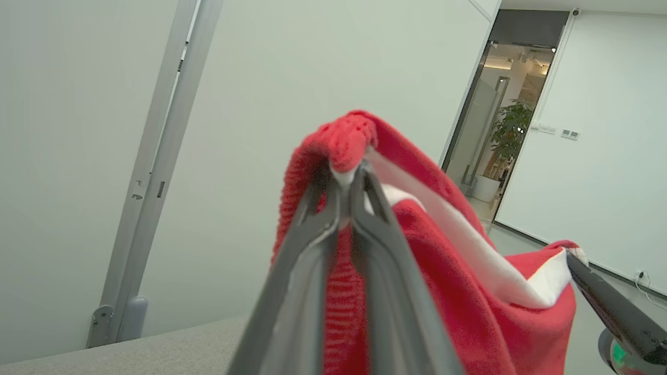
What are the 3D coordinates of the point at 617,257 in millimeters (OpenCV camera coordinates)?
(2629, 650, 3297)

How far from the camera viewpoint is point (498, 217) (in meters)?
3.834

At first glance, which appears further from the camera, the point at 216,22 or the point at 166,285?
the point at 166,285

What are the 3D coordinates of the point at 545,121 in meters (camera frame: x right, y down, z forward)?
(2.207, -0.686, 3.602)

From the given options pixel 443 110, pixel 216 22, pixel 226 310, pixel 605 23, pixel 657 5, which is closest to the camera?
pixel 216 22

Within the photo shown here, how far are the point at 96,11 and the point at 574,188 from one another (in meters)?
4.088

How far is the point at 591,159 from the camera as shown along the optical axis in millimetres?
3411

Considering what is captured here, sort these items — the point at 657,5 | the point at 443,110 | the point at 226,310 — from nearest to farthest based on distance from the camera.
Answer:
the point at 226,310
the point at 443,110
the point at 657,5

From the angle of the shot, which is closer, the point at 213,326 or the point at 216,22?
the point at 213,326

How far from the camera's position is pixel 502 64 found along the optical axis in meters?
3.908

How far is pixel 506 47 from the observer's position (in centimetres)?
386.6

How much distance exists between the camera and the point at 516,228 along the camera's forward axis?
150.07 inches

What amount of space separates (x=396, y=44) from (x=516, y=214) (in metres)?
3.400

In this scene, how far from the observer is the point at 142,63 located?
590 millimetres

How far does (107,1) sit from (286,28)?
1.161 ft

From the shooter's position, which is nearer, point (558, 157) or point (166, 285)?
point (166, 285)

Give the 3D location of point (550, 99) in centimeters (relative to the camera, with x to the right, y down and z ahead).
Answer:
(225.8, -91.7, 357.1)

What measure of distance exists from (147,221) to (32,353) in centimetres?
30.7

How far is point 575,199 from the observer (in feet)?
11.513

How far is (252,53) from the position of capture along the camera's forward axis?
723 millimetres

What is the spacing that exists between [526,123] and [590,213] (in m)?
1.088

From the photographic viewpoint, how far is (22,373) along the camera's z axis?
1.242 feet

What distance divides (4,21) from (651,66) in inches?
175.18
